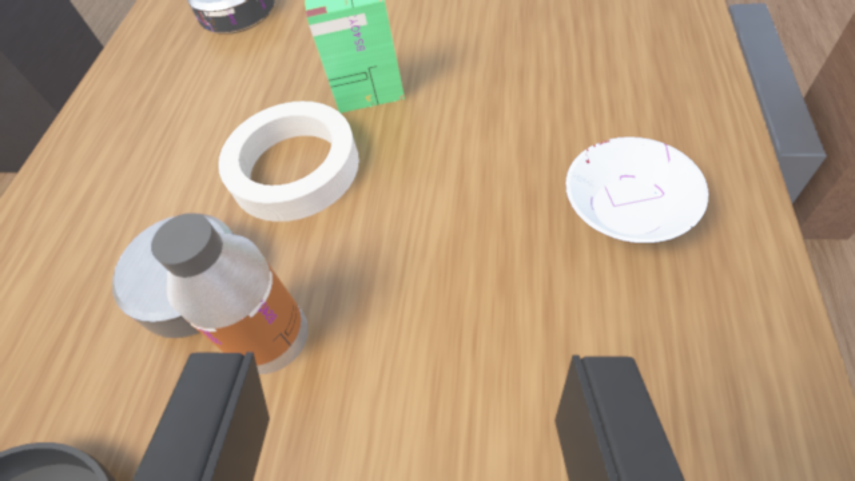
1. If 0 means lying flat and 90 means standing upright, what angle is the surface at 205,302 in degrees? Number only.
60
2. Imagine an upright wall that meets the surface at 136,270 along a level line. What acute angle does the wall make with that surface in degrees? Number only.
90
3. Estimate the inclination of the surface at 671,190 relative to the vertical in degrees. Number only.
40
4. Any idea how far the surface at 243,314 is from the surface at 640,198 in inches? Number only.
10.7
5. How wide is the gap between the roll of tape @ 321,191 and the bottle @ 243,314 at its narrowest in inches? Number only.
2.7
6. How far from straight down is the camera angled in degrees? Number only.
35
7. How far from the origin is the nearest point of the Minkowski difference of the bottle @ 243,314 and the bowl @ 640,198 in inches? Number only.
7.5
